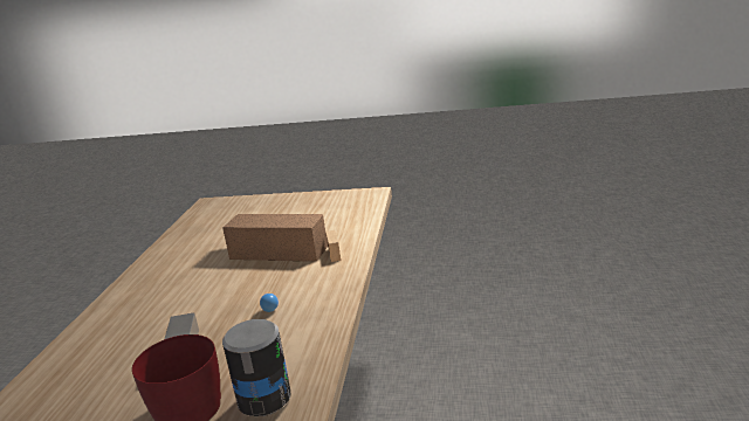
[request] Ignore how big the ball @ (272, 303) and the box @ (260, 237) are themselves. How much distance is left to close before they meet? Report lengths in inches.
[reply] 6.6
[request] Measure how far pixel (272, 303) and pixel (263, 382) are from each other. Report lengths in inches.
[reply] 10.4
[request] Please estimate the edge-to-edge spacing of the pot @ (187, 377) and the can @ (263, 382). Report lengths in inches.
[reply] 0.6
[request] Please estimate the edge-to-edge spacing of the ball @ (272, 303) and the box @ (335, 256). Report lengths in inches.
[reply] 6.8
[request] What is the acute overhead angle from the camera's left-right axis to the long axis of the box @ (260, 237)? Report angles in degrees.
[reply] 15
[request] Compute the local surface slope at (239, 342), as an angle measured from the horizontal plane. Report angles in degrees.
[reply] 1
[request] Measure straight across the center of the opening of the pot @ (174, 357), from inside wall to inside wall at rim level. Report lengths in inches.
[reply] 4.1
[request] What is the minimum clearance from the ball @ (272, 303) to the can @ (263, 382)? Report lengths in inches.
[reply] 7.3
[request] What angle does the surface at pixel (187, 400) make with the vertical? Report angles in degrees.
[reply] 5
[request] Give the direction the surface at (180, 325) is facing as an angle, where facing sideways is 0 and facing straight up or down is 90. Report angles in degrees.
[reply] 90
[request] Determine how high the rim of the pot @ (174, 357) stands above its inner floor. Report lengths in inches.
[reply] 3.1
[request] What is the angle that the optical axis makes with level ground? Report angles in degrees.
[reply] 22
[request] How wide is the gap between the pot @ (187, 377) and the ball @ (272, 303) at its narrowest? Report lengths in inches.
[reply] 7.4
